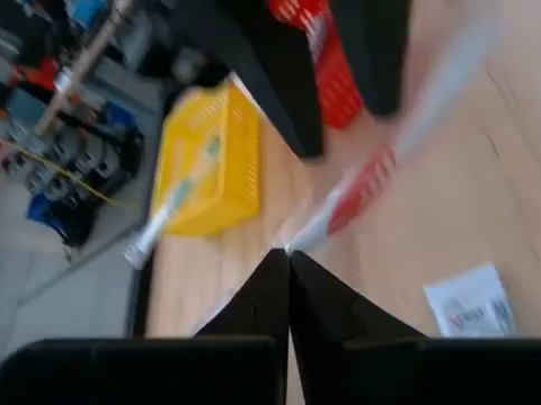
From where this photo was taken, how far away is pixel (47, 183)? Give it in metres. Roughly 2.96 m
distance camera pixel (239, 26)
Give it in metres. Roughly 0.13 m
is pixel (210, 75) nearer to camera compared to pixel (145, 127)
Write 1 for yes and 0 for no. 1
